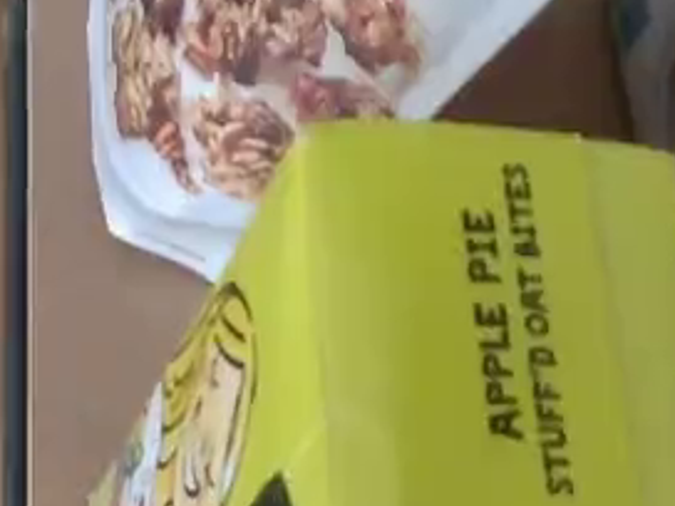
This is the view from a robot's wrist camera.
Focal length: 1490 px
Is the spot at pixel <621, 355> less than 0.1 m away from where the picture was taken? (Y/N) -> N.
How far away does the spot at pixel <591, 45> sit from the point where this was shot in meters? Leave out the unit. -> 0.395
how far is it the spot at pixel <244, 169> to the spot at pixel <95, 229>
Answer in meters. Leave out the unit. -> 0.057
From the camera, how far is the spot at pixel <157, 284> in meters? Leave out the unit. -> 0.333
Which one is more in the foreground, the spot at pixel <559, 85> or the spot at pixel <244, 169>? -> spot at pixel <244, 169>
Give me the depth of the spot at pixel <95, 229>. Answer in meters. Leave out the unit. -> 0.336
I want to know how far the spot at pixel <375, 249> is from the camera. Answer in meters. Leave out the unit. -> 0.171
